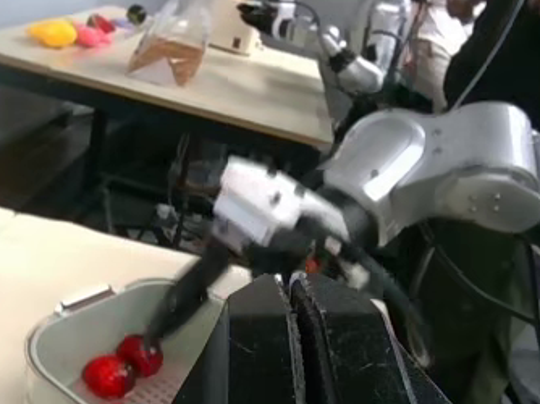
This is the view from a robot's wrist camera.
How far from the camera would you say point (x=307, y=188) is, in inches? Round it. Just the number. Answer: 14
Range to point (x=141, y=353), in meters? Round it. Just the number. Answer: 0.40
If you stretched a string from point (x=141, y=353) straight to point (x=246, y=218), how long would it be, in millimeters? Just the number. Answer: 135
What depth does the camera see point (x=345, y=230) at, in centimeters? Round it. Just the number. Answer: 34
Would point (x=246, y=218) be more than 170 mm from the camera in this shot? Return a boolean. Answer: True
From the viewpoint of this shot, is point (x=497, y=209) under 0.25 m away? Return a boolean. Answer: False
